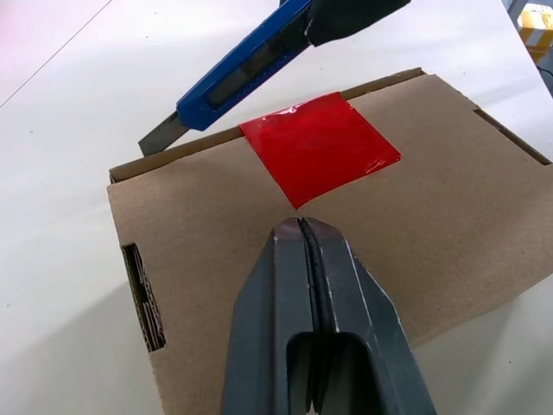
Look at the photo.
Prompt: Can you tell how far point 500,201 is from the camera (millimetres)?
Response: About 112mm.

Prompt: What is the depth value of the tape at 318,147 (millimetres)?
Response: Roughly 133mm.

Prompt: From the camera, how far is point 270,44 (millimetres)?
Response: 114mm or so.

Prompt: I need to know: is point 504,384 nearer the camera than point 179,351 is?
Response: No

Prompt: Compute the depth of point 261,74 in camera coordinates. Answer in millimetres.
Response: Roughly 123mm.

Prompt: So is point 346,17 further from the camera than 70mm, would you say?
Response: Yes

